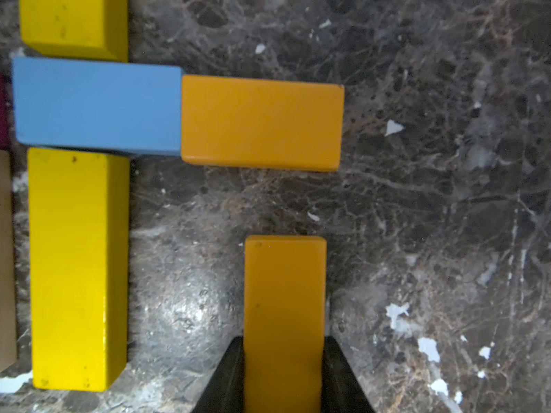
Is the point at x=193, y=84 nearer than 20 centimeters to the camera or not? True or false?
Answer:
true
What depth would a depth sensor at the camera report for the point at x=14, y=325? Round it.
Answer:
11 centimeters
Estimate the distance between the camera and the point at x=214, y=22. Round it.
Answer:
10 centimeters
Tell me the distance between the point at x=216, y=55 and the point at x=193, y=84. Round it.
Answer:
2 centimeters
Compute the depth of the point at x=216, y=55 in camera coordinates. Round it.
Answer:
10 centimeters
